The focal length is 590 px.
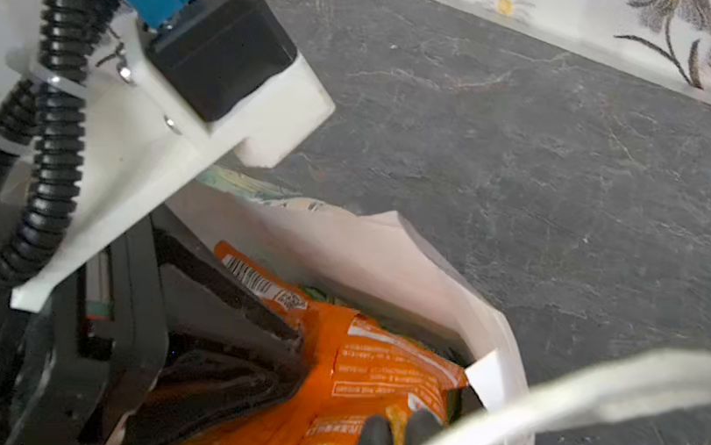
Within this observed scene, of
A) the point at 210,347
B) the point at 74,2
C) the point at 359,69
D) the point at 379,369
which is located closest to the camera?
the point at 74,2

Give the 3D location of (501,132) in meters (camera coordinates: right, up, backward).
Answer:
(0.142, 0.083, -0.555)

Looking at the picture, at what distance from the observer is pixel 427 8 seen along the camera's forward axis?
27.01 inches

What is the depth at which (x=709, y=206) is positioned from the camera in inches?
18.68

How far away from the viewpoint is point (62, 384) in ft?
0.471

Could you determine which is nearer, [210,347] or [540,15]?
[210,347]

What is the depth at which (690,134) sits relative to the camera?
0.517m

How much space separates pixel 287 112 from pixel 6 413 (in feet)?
0.307

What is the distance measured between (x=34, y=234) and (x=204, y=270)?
7.4cm

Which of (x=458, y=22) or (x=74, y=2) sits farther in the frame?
(x=458, y=22)

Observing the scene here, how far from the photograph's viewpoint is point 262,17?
0.143 meters

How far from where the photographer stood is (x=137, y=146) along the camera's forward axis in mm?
154

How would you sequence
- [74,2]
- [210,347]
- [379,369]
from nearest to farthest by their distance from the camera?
1. [74,2]
2. [210,347]
3. [379,369]

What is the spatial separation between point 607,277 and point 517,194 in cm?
9.8

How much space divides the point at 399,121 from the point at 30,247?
0.471 metres

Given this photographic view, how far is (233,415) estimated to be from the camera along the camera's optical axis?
0.714 feet

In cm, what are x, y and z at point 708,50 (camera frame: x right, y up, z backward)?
(34.8, 15.8, -54.4)

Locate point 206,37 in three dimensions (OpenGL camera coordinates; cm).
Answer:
(-3.5, 4.2, -14.1)

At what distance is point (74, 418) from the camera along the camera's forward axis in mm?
150

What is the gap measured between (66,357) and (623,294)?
40.2 centimetres

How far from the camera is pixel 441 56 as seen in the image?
63.2 centimetres

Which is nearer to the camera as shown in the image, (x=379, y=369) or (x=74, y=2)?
(x=74, y=2)

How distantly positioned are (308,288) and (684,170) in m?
0.393
